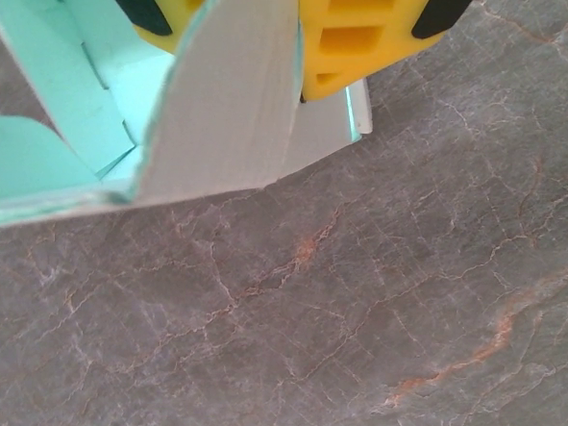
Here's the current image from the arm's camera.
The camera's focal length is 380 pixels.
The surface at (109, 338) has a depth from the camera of 11.3 inches.
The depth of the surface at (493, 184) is 7.1 inches.
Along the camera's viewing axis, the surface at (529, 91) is 6.6 inches out.
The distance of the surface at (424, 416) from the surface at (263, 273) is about 5.0 inches.
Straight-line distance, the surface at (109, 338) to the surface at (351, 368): 7.2 inches.
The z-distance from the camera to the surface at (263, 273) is 9.1 inches.
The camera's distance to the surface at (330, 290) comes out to 8.7 inches.
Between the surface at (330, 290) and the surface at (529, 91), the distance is 5.6 inches.
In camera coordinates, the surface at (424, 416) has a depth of 8.6 inches.
